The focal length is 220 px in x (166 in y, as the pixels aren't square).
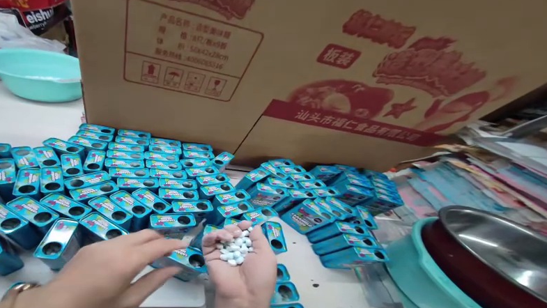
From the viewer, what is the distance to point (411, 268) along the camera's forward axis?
505 mm

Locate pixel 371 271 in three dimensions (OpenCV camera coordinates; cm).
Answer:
(23.3, 38.5, 60.1)

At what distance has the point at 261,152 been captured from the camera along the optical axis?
72.0 centimetres

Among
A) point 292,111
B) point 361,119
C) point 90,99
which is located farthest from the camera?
point 361,119

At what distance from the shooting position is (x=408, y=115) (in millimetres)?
742

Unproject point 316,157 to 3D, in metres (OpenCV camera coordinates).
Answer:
(0.116, 0.021, 0.784)

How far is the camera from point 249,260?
0.241m

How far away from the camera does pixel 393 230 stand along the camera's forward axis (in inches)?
28.65

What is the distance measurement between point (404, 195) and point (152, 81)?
0.938 metres

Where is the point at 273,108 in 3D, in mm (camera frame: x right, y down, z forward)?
(-9, -136, 590)

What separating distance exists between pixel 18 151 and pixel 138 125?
0.902 feet

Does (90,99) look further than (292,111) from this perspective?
No

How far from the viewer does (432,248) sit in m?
0.518

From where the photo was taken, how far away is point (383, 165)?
92.9cm

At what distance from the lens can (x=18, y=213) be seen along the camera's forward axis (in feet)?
0.651

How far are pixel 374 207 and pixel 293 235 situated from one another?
1.031 feet

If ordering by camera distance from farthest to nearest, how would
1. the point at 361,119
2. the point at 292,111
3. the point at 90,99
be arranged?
the point at 361,119 → the point at 292,111 → the point at 90,99

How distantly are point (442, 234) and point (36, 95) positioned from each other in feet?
3.801

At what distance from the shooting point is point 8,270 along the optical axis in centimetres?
17.0

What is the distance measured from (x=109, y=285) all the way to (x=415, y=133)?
2.882ft

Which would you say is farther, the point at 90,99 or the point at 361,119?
the point at 361,119

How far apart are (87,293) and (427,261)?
555 millimetres
